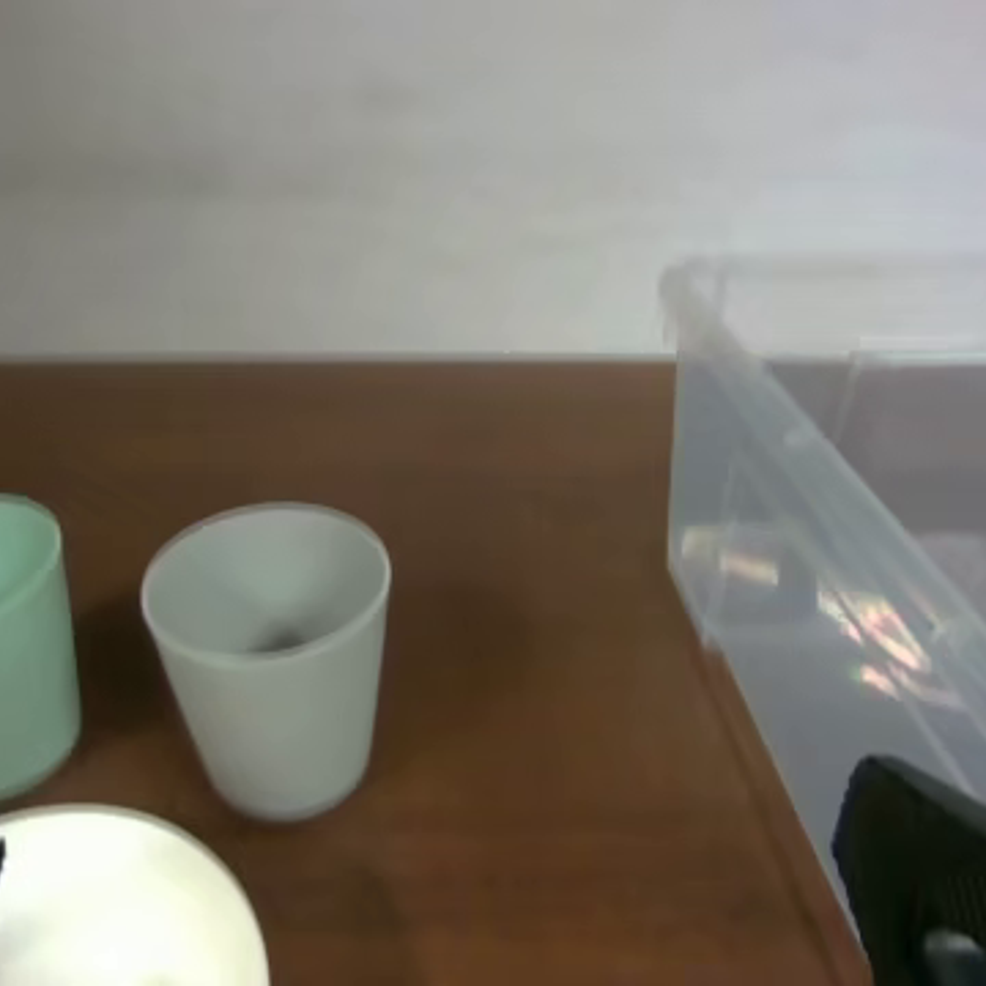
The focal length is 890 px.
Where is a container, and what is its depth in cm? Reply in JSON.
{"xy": [984, 524], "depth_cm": 42.6}
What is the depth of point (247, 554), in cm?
31.0
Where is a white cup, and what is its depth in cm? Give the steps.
Pixel: (267, 584)
Opposite edges: (241, 808), (275, 503)
Size in pixels = √((275 − 241)² + (808 − 503)²) = 307 px
Actual size ≈ 10.2 cm
Distance from the camera = focal length × actual size / size in pixels = 890 × 10.2 / 307 = 29.6 cm
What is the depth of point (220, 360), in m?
0.633
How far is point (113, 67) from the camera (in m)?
0.542
